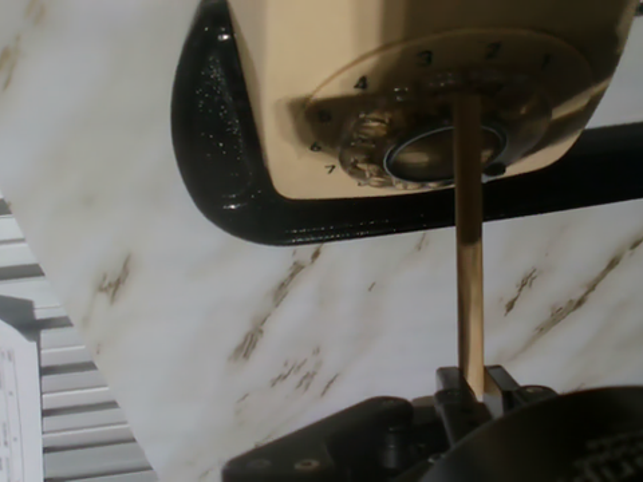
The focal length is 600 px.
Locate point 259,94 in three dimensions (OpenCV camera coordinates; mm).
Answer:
(-21, -50, 207)

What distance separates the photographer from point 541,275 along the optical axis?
39.1 centimetres

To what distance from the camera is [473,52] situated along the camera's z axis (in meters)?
0.180

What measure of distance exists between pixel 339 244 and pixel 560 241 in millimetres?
141

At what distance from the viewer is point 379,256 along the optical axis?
0.368m

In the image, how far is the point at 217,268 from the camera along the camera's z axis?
0.365 metres

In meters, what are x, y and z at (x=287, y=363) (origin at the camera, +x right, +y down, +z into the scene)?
(-0.024, 0.087, 0.431)

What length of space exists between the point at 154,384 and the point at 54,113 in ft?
0.701

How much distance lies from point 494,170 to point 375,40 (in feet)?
0.229

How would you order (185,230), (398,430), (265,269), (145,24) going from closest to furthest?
1. (398,430)
2. (145,24)
3. (185,230)
4. (265,269)

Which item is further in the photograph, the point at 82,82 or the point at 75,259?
the point at 75,259

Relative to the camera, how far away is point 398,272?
37.9cm

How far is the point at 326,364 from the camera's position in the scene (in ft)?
1.431

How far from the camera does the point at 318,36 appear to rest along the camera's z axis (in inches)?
6.92

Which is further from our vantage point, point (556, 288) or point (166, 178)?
point (556, 288)

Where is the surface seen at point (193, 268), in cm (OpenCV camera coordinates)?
(-7.5, 1.6, 36.4)

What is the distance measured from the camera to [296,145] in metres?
0.225

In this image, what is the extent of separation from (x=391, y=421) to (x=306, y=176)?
13.9 centimetres

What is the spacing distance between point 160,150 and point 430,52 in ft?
0.564

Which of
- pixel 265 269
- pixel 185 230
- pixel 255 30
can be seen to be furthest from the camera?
pixel 265 269

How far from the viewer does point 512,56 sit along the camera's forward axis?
18.3 cm

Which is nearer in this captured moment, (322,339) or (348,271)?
(348,271)

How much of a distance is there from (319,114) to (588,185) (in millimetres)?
196
